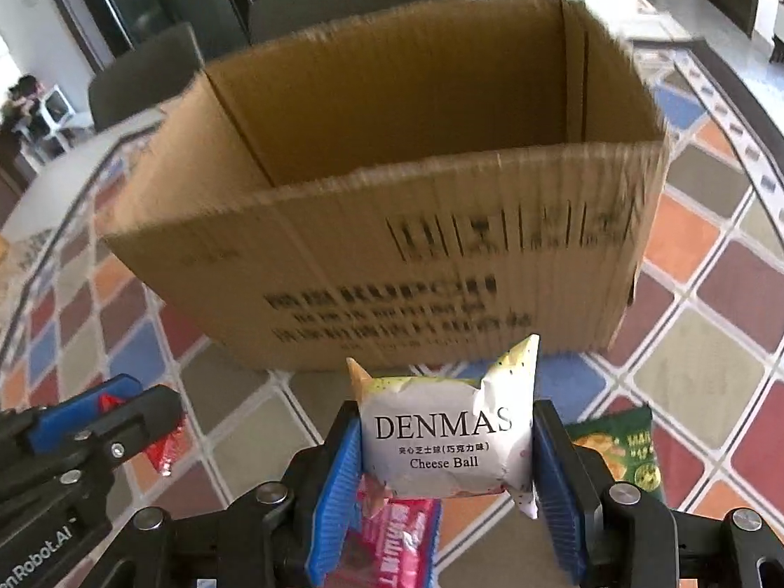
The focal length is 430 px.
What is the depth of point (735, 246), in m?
0.26
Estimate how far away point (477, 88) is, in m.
0.25
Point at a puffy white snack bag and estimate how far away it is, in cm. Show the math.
Position in the image: (449, 433)
Edge pixels: (361, 423), (531, 426)
Size in pixels = sqrt((531 - 361)^2 + (426 - 423)^2) = 170 px
Real size ≈ 4.3 cm
Distance = focal length * real size / size in pixels = 430 * 4.3 / 170 = 10.9 cm
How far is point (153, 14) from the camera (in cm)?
119.4
